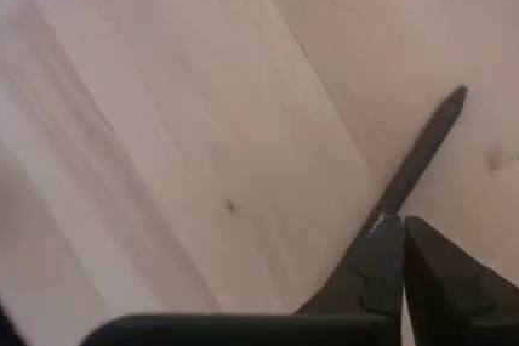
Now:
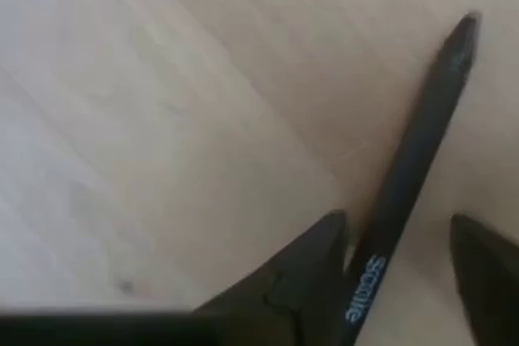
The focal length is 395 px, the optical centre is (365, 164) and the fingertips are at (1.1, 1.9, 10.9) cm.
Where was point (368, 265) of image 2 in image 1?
[380, 217]
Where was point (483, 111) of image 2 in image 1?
[461, 143]
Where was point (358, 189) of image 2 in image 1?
[380, 175]
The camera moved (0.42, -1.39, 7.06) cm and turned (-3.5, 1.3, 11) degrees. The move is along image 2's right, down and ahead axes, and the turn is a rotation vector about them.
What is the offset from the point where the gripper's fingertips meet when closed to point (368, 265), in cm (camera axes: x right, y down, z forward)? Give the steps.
In image 1: (380, 217)
Lens distortion: small
Without the rotation = (380, 217) rotated by (3.5, -1.3, -11) degrees = (378, 190)
Parallax in y = 190 - 265 = -75 px
Pixels from centre = 190 - 164 = 26 px
Depth = (focal length * move down - pixels from centre * move ahead) / parallax = (395 * (-1.39) - 26 * 7.06) / (-75) = (-549.05 - 183.56) / (-75) = -732.61 / (-75) = 9.8 cm
Right of the camera = (x - centre x) * depth / focal length = (368 - 365) * 9.8 / 395 = 0.1 cm
Down from the camera = (y - centre y) * depth / focal length = (265 - 164) * 9.8 / 395 = 2.5 cm
Offset = (right, down, depth) - fingertips = (0.1, 2.5, 9.8) - (1.1, 1.9, 10.9) = (-1.0, 0.6, -1.1) cm
Is that point where the fingertips would close? yes
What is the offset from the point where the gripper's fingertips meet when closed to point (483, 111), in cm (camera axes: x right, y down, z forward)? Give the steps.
In image 1: (461, 143)
Lens distortion: small
Without the rotation = (461, 143) rotated by (3.5, -1.3, -11) degrees = (444, 102)
Parallax in x = 444 - 483 = -39 px
Pixels from centre = 444 - 365 = 79 px
Depth = (focal length * move right - pixels from centre * move ahead) / parallax = (395 * 0.42 - 79 * 7.06) / (-39) = (165.9 - 557.74) / (-39) = -391.84 / (-39) = 10.0 cm
Right of the camera = (x - centre x) * depth / focal length = (483 - 365) * 10.0 / 395 = 3.0 cm
Down from the camera = (y - centre y) * depth / focal length = (111 - 164) * 10.0 / 395 = -1.3 cm
Offset = (right, down, depth) - fingertips = (3.0, -1.3, 10.0) - (1.1, 1.9, 10.9) = (1.9, -3.2, -0.9) cm
Is that point where the fingertips would close? no
